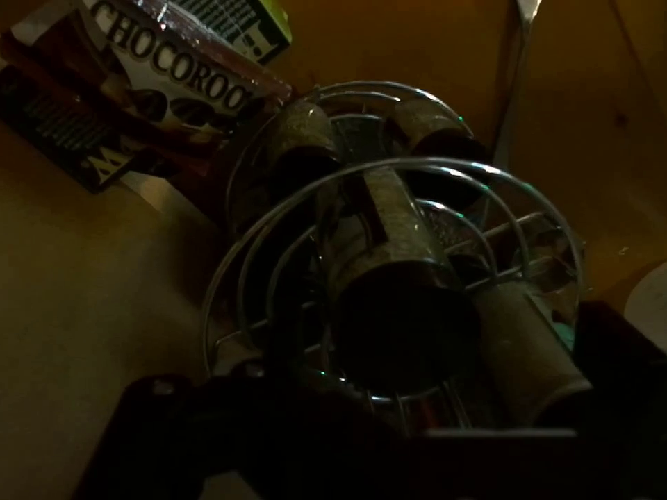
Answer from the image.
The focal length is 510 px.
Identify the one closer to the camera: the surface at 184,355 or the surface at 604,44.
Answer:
the surface at 184,355
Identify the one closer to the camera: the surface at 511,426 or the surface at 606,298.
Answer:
the surface at 511,426
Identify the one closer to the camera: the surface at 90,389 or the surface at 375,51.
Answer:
the surface at 90,389
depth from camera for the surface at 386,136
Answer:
0.319 m
